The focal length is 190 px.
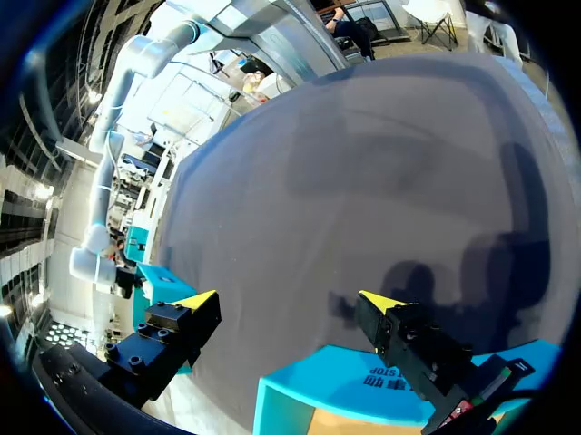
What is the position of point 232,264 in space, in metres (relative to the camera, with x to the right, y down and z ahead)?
(-0.127, 0.096, 0.416)

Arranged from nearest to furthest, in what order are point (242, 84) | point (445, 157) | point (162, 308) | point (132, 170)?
point (162, 308)
point (445, 157)
point (242, 84)
point (132, 170)

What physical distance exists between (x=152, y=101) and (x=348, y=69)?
4144 mm

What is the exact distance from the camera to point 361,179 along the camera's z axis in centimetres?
28.8

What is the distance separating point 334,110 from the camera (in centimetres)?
37.0

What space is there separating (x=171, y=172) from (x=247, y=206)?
4.233 m

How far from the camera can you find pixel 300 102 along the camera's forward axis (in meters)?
0.453

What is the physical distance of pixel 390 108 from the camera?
28.5 centimetres

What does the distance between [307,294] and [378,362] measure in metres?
0.153

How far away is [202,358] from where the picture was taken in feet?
1.292

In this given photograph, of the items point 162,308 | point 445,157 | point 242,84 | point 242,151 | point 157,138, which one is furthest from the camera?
point 157,138

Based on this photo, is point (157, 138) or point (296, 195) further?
point (157, 138)

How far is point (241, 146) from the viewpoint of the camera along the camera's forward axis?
567 millimetres

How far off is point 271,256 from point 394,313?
30.1 cm

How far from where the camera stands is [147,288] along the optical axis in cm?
50.7

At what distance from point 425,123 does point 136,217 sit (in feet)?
15.774

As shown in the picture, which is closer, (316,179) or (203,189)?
(316,179)

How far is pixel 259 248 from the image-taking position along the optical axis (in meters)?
0.380

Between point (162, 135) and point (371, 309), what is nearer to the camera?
point (371, 309)

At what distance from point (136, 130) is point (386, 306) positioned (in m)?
5.081

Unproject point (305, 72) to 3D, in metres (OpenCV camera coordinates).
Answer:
(0.073, -0.667, 0.666)

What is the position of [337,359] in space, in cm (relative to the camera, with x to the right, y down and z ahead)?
(5.9, 16.8, 18.5)

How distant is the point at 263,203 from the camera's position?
0.412m
